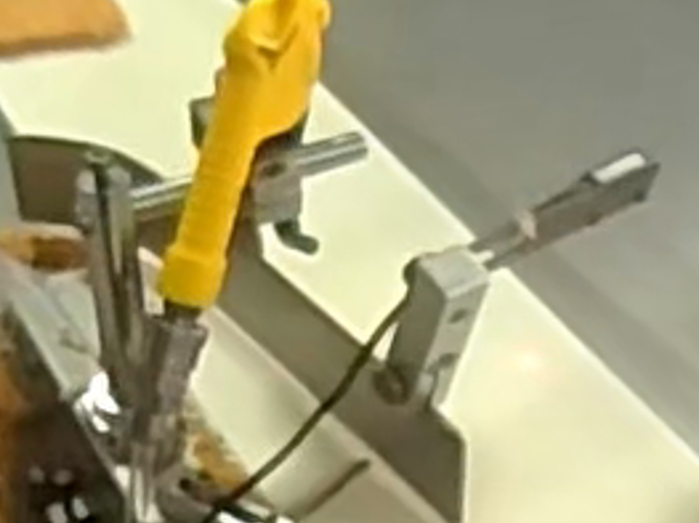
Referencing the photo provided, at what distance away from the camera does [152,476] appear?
625 mm

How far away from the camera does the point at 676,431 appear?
2.148ft

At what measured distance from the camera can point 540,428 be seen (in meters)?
0.642

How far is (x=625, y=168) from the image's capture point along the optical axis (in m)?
0.602

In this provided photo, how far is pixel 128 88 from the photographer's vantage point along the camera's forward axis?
88.0 cm

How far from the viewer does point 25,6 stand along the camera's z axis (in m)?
0.934

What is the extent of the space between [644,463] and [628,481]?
1.2cm

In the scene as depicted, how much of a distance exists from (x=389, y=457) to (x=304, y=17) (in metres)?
0.172

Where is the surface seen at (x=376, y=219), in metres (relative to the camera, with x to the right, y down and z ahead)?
(0.013, -0.020, 0.769)

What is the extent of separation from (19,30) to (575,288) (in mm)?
370

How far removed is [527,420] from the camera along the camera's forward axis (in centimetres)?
64.6

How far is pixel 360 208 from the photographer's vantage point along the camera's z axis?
0.768 metres

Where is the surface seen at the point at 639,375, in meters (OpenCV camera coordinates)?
(0.124, 0.049, 0.689)

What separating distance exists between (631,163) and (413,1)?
0.360 m

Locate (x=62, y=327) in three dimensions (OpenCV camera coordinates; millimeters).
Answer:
(-126, 29, 718)

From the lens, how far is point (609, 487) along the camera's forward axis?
0.618 m

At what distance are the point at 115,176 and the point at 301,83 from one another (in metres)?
0.081
